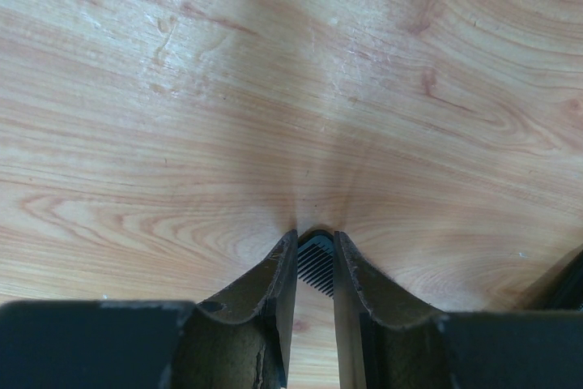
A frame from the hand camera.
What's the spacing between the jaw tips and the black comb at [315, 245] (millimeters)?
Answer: about 5 millimeters
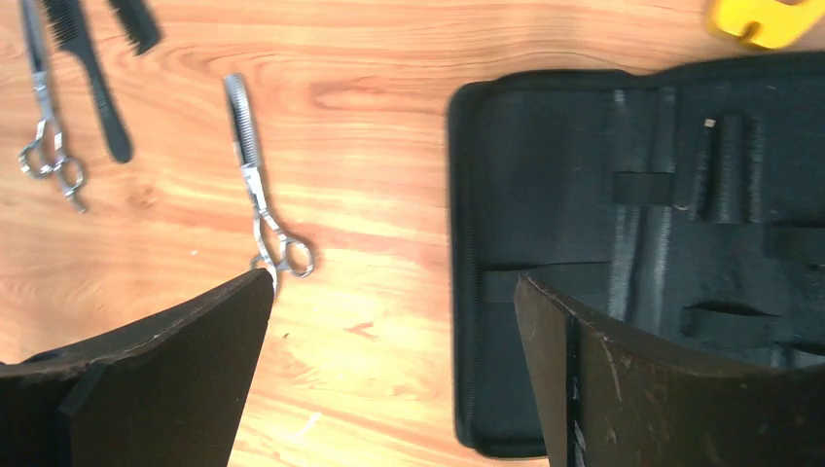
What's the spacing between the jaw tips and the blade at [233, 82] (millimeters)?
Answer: about 208 millimeters
